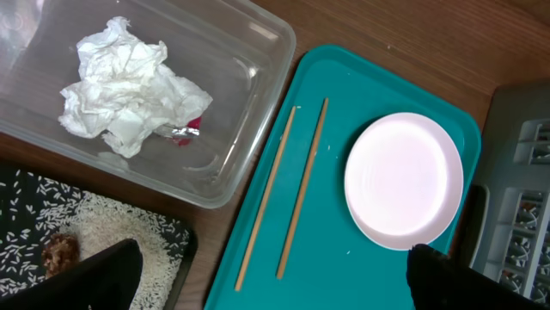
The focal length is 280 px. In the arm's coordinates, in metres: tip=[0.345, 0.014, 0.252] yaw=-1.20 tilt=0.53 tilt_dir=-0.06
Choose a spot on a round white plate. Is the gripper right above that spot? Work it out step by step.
Round white plate: at (404, 181)
Spot straight below the gripper: (227, 189)
Error right in the picture: about 0.249 m
Error up in the picture: about 0.005 m
Picture right, in the arm's axes = (cos(yaw), sin(yaw)) = (cos(-1.20), sin(-1.20)) = (0.362, -0.932)
Picture up, in the arm's axes = (-sin(yaw), cos(yaw)) = (0.932, 0.362)
Move = error right * picture right + error up * picture up = 0.249 * (0.362, -0.932) + 0.005 * (0.932, 0.362) = (0.095, -0.230) m
Goal = tip + move = (0.345, 0.014) + (0.095, -0.230) = (0.440, -0.216) m
Length of the move = sqrt(0.095^2 + (-0.230)^2) = 0.249 m
Lined up (within 0.02 m)? 0.249 >= 0.02, so no
